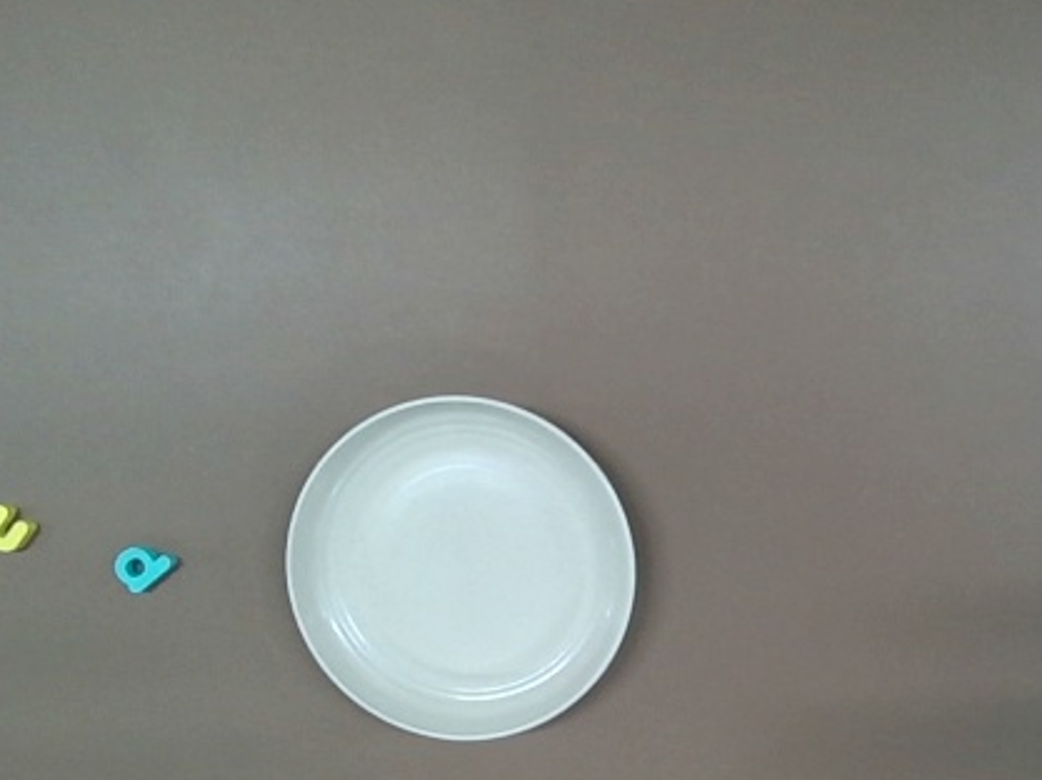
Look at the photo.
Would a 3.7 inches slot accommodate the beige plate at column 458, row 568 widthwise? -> no
